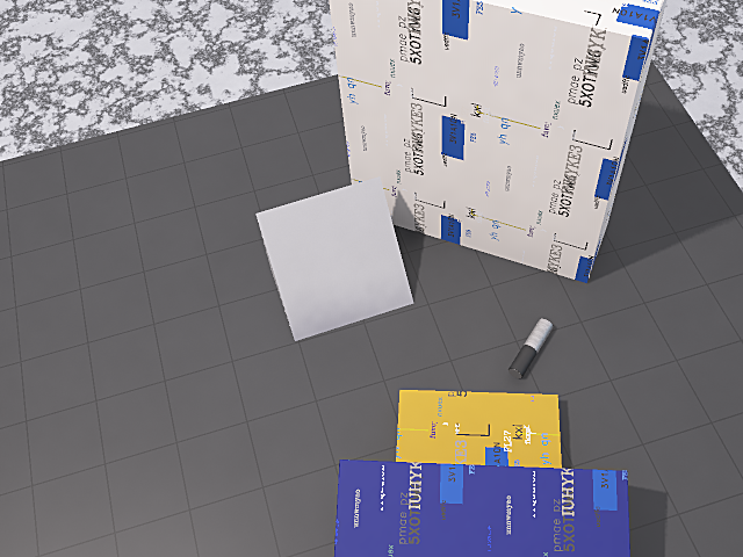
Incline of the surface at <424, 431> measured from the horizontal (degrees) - 0 deg
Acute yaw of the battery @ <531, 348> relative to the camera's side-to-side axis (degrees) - 57 deg
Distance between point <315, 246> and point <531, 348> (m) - 0.158 m
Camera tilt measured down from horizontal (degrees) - 57 deg
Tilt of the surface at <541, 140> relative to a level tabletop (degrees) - 90 deg
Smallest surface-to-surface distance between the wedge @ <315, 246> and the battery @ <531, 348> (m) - 0.081 m
